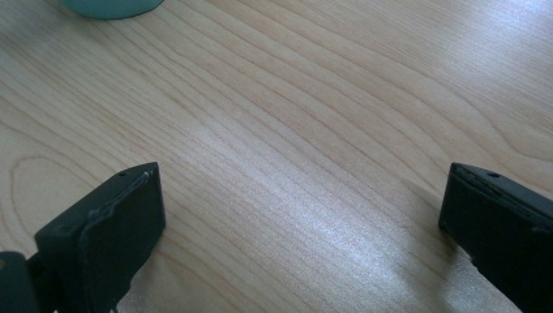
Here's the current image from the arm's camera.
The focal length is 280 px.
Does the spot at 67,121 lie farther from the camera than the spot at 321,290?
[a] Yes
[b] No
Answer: [a]
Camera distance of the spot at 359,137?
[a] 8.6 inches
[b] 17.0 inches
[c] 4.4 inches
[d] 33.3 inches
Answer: [c]
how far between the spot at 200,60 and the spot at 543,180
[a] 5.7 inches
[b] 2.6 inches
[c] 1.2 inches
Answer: [a]
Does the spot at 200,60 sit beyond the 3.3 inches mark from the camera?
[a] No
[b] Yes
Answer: [b]
